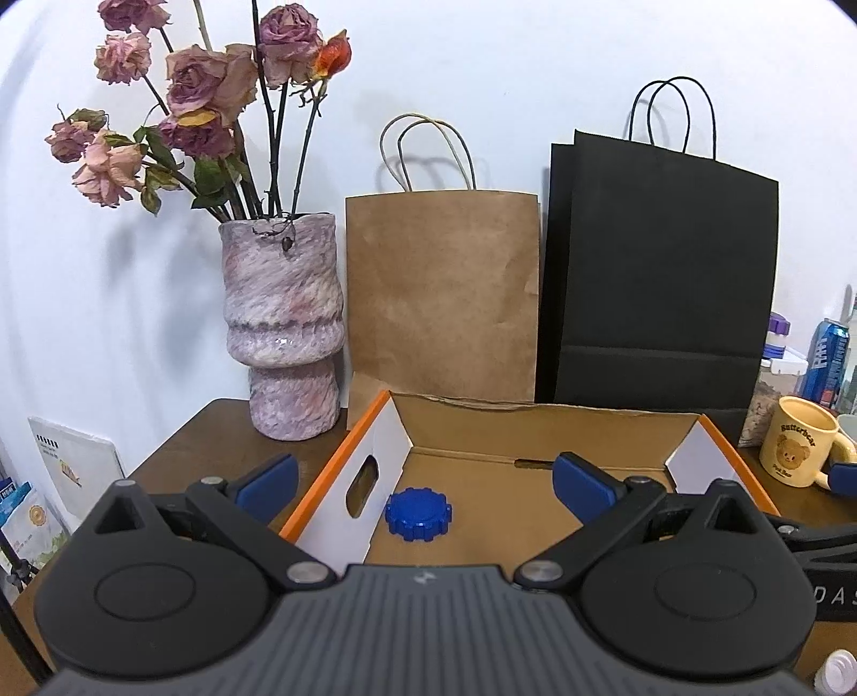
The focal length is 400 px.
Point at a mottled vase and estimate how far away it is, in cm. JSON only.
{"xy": [284, 290], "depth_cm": 36.2}
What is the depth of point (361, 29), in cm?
36.5
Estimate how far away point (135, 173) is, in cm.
27.1
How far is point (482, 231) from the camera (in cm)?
38.6
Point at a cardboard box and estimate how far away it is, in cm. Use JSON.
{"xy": [486, 455], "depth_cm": 40.2}
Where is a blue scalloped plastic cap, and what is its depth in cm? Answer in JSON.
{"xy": [415, 513], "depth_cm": 30.2}
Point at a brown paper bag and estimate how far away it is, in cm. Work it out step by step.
Pixel: (442, 266)
Edges: (347, 271), (538, 268)
Size in pixels = sqrt((538 - 347)^2 + (271 - 268)^2) = 191 px
True size ≈ 20.7 cm
Depth = focal length * true size / size in pixels = 400 * 20.7 / 191 = 43.4 cm
